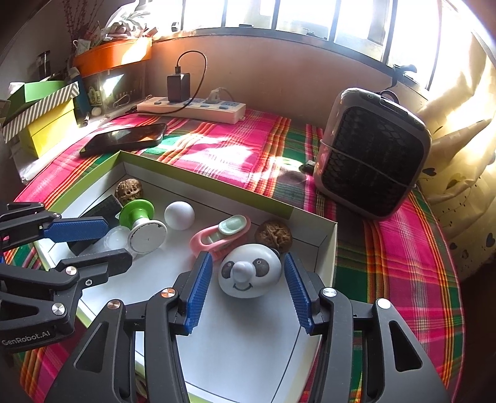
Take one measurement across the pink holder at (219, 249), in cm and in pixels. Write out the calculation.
Real span ≈ 4.2 cm
Edge pixels: (192, 250), (246, 233)
Apparent span = √((246 - 192)² + (250 - 233)²) = 57 px
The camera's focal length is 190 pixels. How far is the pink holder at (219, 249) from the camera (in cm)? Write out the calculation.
Distance = focal length · real span / apparent span = 190 · 4.2 / 57 = 14.0 cm
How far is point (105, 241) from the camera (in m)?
0.122
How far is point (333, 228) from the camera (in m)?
0.138
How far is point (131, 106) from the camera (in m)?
0.433
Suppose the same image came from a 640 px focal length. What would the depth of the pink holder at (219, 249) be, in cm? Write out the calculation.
Distance = focal length · real span / apparent span = 640 · 4.2 / 57 = 47.2 cm
